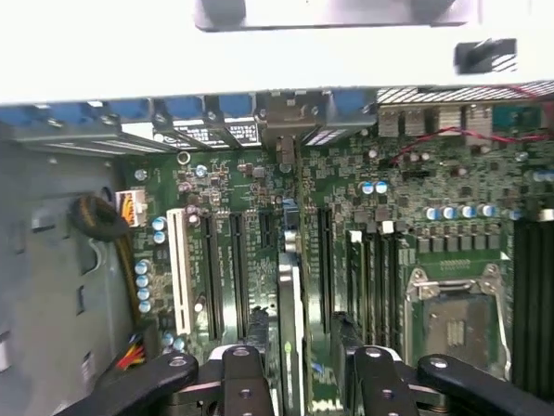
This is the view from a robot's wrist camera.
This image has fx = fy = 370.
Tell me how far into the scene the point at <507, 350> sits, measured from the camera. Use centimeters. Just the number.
26.9

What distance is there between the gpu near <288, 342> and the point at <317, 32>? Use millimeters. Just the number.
151

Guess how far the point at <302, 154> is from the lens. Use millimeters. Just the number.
255

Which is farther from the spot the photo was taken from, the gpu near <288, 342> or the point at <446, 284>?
point at <446, 284>

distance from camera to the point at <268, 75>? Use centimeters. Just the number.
10.5

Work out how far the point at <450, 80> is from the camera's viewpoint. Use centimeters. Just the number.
10.7

